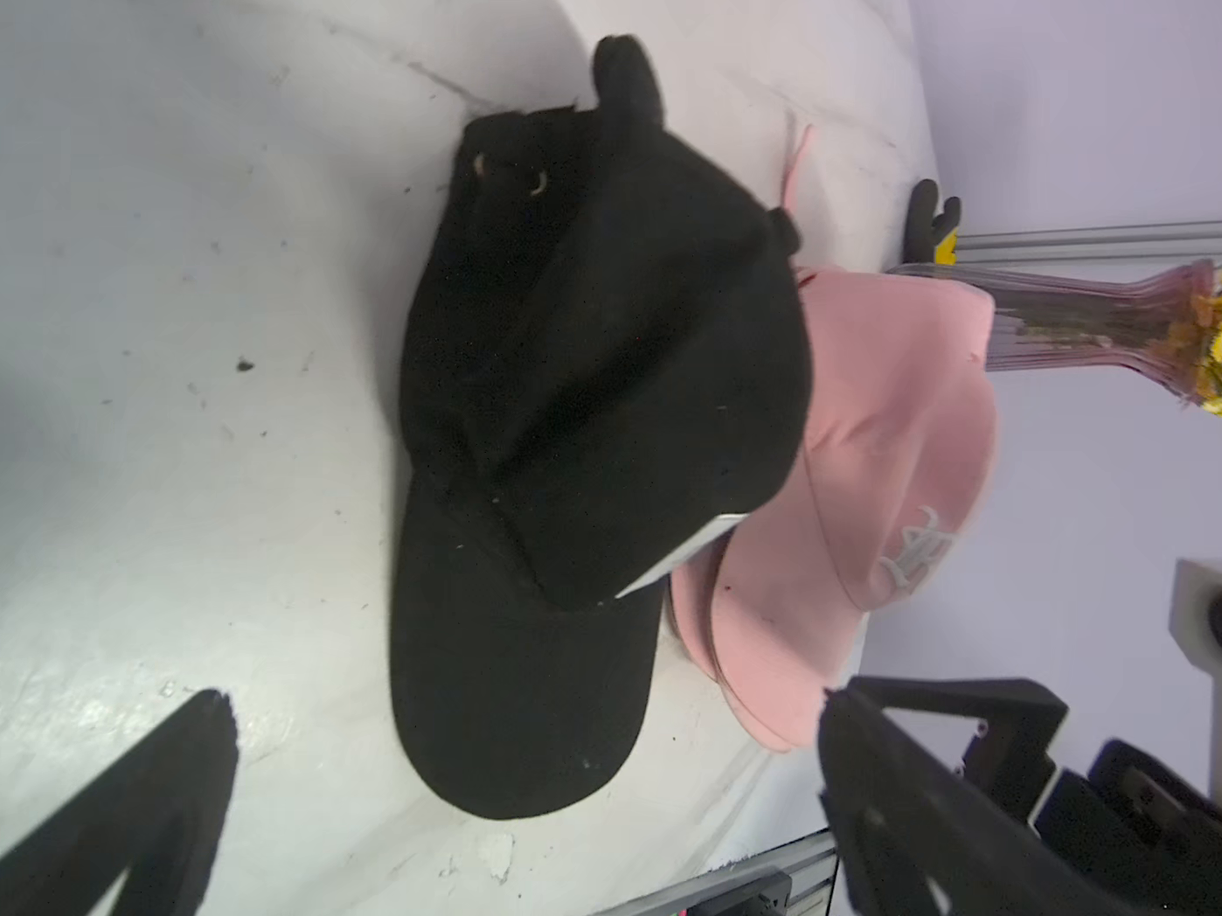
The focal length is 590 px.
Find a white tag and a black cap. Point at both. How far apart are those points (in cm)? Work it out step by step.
White tag: pixel (718, 523), depth ~ 18.1 cm
Black cap: pixel (607, 352), depth ~ 14.9 cm
Gap in the image plane ~ 6.1 cm
Depth gap = 18.1 - 14.9 = 3.2 cm
Distance = sqrt(gap in the image plane**2 + depth gap**2) = sqrt(6.1**2 + 3.2**2) = 6.9 cm
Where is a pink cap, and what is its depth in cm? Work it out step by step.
Location: (846, 542)
Opposite edges: (742, 723), (940, 281)
Apparent span = sqrt((940 - 742)**2 + (723 - 281)**2) = 484 px
Real span ~ 24.7 cm
Depth = focal length * real span / apparent span = 590 * 24.7 / 484 = 30.1 cm
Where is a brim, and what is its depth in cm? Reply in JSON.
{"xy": [520, 684], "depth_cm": 22.8}
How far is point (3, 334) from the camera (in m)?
0.117
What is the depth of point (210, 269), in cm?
14.3
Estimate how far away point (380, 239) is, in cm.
17.6
